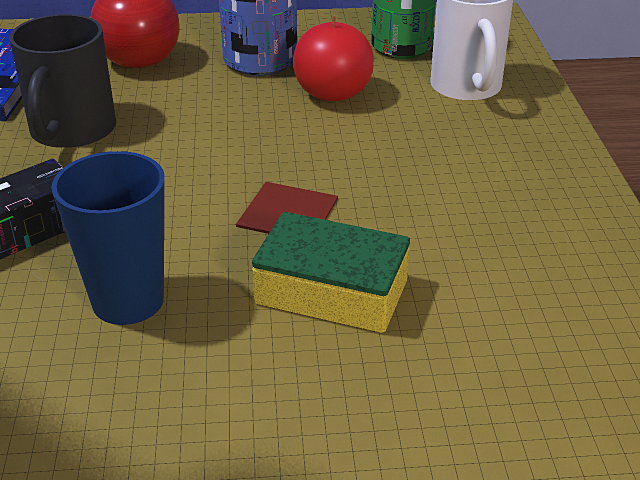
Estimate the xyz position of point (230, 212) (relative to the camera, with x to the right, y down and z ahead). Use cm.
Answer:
(-6.8, -2.1, 71.3)

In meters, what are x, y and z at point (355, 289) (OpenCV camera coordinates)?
(0.022, 0.031, 0.590)

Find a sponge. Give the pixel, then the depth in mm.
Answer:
(331, 271), 597 mm

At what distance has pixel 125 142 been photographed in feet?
2.603

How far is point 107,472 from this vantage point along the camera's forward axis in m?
0.517

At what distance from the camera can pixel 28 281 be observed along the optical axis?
648 mm

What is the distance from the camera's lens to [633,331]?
0.608 m

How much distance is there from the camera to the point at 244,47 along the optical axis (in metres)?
0.867

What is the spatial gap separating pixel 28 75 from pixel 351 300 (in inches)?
13.49

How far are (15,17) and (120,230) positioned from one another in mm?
889

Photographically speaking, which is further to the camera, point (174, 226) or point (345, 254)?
point (174, 226)

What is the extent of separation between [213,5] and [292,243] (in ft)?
2.655

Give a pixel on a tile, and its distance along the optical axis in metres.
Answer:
(284, 201), 0.720 metres

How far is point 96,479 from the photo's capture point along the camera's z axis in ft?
1.685

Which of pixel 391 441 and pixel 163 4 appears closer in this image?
pixel 391 441

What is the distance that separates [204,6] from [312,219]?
787 millimetres

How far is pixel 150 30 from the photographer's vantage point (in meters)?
0.855

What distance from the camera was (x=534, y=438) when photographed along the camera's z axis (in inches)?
21.14

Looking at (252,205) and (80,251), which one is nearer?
(80,251)
